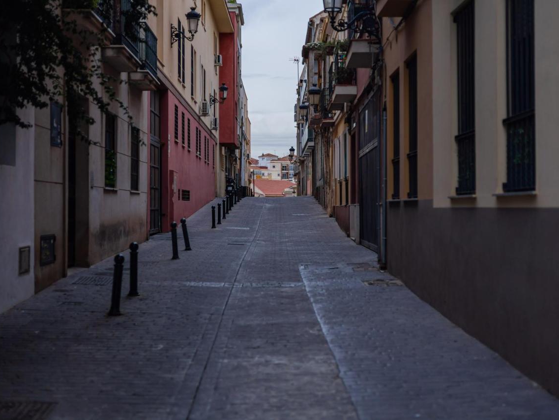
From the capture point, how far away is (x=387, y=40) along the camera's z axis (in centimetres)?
1188

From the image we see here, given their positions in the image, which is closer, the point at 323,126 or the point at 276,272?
the point at 276,272

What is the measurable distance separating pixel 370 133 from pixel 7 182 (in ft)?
30.6

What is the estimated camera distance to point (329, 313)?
7877mm

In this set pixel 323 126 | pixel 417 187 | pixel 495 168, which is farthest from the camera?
pixel 323 126

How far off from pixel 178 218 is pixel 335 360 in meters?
16.9

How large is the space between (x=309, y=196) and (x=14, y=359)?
3711 centimetres

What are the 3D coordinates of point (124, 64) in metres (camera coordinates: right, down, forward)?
(-3.27, -3.05, 13.24)

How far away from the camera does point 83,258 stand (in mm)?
11693

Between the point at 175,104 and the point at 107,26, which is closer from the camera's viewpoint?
the point at 107,26

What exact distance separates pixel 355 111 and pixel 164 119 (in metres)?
6.05

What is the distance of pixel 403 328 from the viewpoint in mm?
7121

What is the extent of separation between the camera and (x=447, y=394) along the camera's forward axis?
15.8ft

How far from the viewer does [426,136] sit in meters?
8.66

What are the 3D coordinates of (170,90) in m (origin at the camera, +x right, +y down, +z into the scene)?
(-3.50, -3.84, 20.32)

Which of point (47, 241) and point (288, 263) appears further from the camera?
point (288, 263)

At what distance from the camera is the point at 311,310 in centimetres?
809

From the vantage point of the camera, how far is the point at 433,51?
8.19m

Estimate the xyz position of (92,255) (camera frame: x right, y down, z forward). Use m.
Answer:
(-3.55, 0.87, 11.93)

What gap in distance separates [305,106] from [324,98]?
41.4ft

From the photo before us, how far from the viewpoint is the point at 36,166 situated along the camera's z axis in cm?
919

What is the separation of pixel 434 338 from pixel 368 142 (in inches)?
368

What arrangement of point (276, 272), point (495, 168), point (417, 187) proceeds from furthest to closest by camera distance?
1. point (276, 272)
2. point (417, 187)
3. point (495, 168)
